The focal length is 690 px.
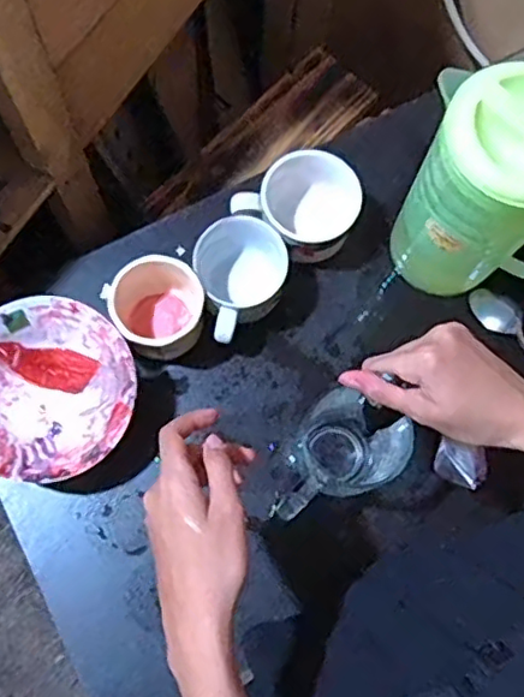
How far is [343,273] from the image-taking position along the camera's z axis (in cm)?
66.5

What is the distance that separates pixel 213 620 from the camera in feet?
1.17

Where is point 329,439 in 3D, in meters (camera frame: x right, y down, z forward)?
(0.060, 0.081, 0.618)

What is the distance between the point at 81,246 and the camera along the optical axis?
892 millimetres

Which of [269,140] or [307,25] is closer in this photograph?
[269,140]

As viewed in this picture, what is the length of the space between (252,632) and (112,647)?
4.80 inches

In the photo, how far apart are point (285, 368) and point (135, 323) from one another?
0.14 meters

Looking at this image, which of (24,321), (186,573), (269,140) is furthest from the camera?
(269,140)

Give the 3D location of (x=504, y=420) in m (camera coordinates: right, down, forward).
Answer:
(0.149, 0.045, 0.434)

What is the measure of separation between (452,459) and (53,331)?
35.0 centimetres

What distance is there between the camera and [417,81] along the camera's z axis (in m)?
0.97

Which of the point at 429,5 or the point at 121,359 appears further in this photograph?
the point at 429,5

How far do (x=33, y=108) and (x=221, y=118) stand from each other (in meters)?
0.43

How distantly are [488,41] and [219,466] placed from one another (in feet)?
2.38

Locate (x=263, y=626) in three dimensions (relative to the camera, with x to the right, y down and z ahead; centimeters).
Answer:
(0.1, 22.3, 54.7)

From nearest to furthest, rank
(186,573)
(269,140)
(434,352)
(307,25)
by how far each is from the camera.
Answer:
(186,573), (434,352), (269,140), (307,25)

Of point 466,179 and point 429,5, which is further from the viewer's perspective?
point 429,5

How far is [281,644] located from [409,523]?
5.87 inches

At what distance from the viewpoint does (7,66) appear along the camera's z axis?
559 millimetres

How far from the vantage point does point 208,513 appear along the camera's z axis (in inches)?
14.97

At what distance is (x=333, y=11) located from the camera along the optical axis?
97.1cm

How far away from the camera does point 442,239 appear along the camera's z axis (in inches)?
22.17

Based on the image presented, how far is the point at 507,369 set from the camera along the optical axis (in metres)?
0.45
